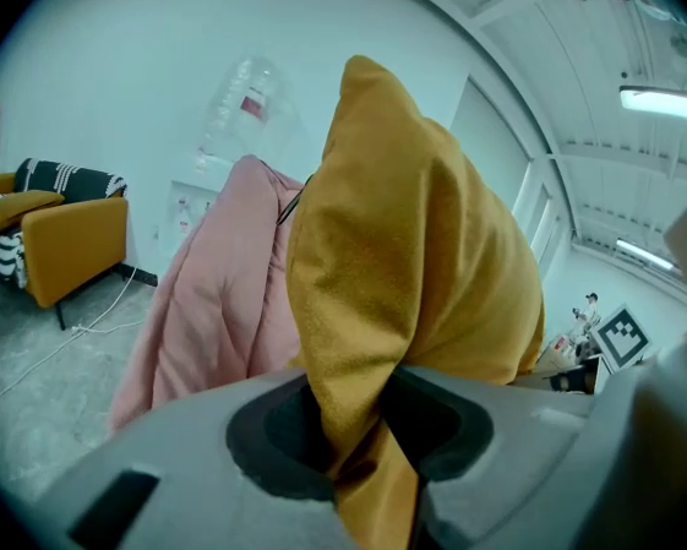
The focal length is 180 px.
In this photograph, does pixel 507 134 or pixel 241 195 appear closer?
pixel 241 195

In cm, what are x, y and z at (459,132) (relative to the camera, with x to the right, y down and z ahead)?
(94.7, -119.7, 113.1)

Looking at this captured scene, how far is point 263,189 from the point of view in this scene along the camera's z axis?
0.376 metres

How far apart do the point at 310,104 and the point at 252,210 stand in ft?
3.063

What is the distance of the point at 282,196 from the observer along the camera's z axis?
0.416 metres

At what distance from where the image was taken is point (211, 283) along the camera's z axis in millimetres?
248

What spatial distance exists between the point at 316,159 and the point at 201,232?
2.954 ft

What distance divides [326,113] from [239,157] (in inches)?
22.11

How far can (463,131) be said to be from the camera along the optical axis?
1135 millimetres

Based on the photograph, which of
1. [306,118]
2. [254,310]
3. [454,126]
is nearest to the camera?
[254,310]

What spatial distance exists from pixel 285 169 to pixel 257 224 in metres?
0.757

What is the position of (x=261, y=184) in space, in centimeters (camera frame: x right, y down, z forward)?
(-18.5, -20.0, 37.2)

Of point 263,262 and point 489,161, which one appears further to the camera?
point 489,161

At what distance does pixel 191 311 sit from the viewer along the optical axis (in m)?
0.210

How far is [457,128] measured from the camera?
3.637 ft

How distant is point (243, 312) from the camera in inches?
11.89

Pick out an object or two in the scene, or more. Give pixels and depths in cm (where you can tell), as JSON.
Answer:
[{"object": "pillow", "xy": [396, 283]}, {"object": "pink armchair", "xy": [218, 301], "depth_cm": 25.6}]

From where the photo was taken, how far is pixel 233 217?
301mm
